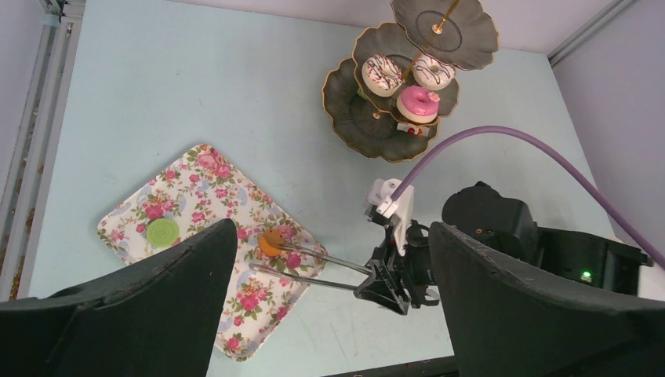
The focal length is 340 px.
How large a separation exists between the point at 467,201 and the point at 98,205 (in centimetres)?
51.9

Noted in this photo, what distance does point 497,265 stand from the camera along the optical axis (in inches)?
3.63

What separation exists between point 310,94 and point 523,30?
58.7 cm

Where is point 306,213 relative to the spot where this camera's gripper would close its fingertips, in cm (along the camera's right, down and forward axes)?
(-4.7, 2.4, 44.0)

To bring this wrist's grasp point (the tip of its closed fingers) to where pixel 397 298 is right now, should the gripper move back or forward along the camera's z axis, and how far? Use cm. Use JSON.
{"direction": "forward", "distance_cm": 24.3}

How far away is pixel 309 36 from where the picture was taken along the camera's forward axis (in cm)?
72.7

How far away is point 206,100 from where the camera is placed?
2.010 feet

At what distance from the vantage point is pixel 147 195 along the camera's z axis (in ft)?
1.72

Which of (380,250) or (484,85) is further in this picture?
(484,85)

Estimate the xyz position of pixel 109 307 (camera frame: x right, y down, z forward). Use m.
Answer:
(-0.045, 0.024, 0.067)

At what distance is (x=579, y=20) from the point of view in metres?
0.83

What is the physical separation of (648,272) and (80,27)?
870 millimetres

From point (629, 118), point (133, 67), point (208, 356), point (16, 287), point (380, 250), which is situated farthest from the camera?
point (629, 118)

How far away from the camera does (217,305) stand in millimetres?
127

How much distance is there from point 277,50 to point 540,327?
71.7 centimetres

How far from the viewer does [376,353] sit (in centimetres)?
53.9

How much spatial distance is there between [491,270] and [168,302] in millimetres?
87

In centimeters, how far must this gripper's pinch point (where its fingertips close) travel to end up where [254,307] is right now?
41.5

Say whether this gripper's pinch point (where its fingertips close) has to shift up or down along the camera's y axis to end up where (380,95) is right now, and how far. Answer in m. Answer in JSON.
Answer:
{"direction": "up", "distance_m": 0.169}

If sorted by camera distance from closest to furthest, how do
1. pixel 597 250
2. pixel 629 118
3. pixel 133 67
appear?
pixel 597 250 < pixel 133 67 < pixel 629 118

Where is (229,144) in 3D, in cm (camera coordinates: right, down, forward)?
(-18.6, -7.8, 59.4)

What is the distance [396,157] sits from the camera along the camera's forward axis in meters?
0.64

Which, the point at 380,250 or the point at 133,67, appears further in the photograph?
the point at 133,67

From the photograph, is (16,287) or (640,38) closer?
(16,287)

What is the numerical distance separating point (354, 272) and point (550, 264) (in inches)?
12.66

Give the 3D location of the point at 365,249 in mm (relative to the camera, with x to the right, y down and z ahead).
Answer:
(55, 106, 595)

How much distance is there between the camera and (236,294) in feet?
1.68
